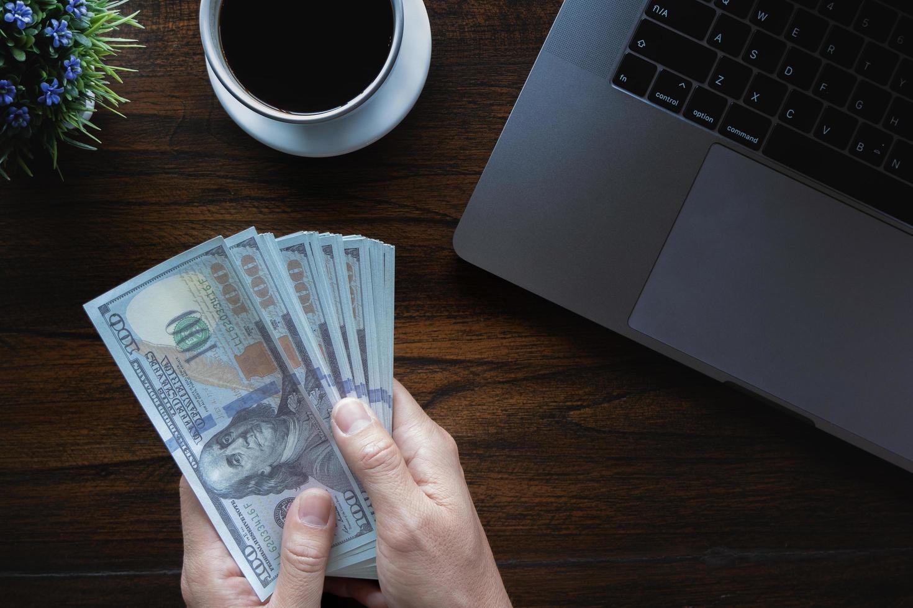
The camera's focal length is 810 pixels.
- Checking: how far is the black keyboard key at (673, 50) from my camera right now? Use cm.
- 39.8 cm.
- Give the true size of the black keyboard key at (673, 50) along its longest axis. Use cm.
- 4.1 cm.
